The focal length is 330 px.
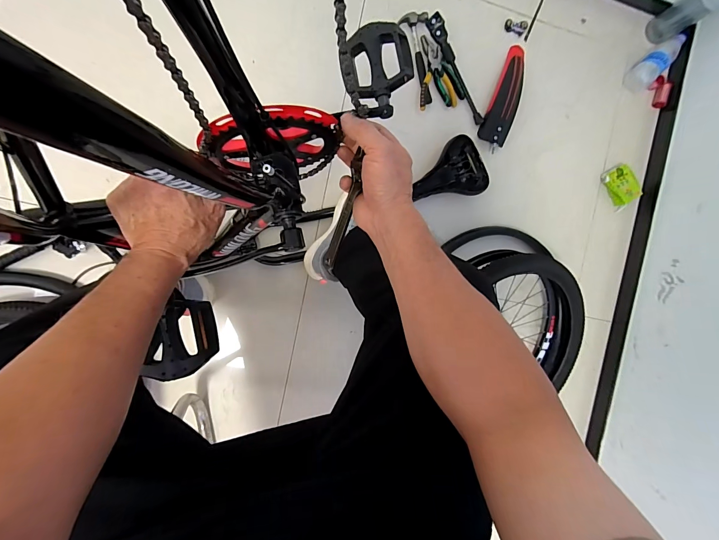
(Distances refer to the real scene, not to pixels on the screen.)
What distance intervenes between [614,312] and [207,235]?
117.5cm

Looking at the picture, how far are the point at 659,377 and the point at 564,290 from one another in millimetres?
325

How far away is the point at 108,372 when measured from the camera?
9.45 inches

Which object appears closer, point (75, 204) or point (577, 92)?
point (75, 204)

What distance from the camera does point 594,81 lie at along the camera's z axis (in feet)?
3.05

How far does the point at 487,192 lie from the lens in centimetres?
90.1

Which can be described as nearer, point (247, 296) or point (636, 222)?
point (247, 296)

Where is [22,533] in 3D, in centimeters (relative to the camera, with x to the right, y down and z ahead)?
(-17.6, 13.8, 17.3)

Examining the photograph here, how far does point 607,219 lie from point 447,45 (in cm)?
69.1

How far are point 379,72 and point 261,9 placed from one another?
1.914 ft

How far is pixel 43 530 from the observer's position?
0.18m

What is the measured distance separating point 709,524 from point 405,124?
116.9cm

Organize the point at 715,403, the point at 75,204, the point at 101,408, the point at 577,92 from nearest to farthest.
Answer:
the point at 101,408 → the point at 75,204 → the point at 715,403 → the point at 577,92

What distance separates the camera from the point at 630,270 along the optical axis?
39.29 inches

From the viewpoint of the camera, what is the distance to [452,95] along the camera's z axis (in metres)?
0.88

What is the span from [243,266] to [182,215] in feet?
1.73

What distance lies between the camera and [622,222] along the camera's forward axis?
100.7cm

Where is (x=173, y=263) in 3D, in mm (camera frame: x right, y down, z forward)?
(-180, -6, 319)

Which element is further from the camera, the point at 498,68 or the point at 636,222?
the point at 636,222

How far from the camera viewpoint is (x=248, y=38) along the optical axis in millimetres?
798

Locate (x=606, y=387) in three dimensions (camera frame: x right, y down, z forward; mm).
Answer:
(740, 352, 989)

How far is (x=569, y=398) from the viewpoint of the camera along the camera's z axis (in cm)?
100.2

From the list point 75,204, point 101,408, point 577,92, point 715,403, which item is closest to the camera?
point 101,408
